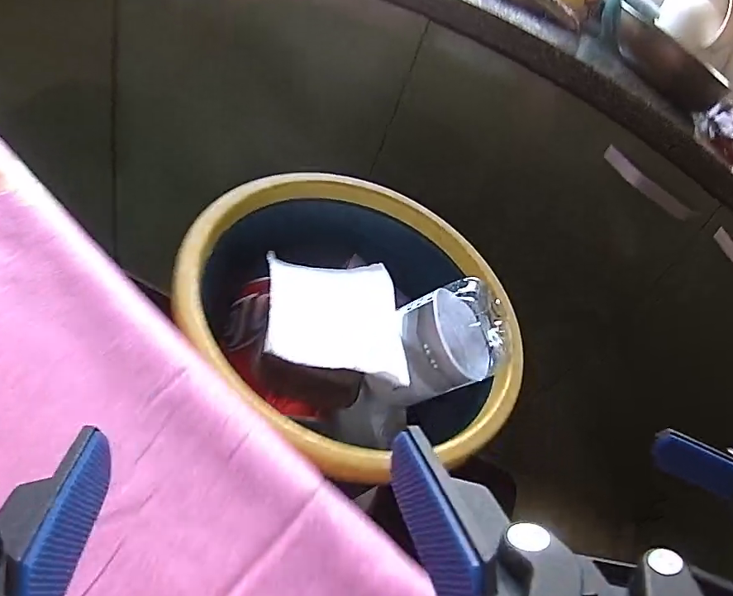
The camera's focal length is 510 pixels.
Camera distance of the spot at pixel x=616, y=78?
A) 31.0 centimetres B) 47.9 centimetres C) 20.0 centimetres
B)
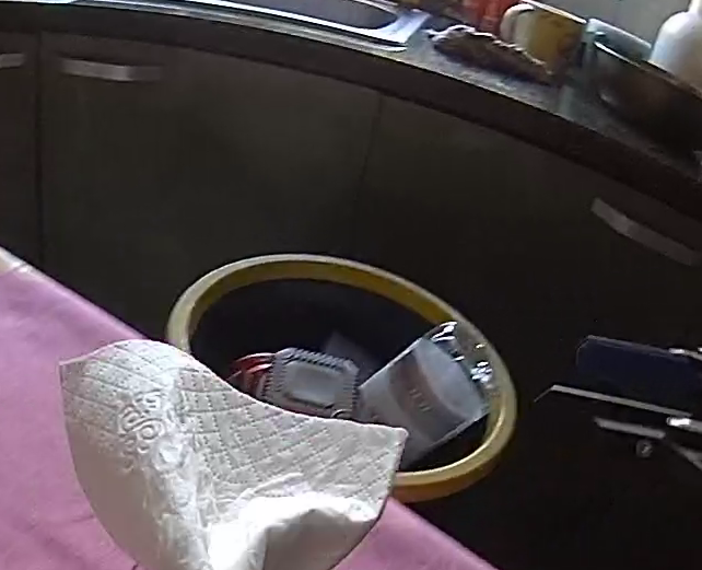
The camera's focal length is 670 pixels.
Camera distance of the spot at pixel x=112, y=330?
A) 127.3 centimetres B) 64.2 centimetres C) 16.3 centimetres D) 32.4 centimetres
D)
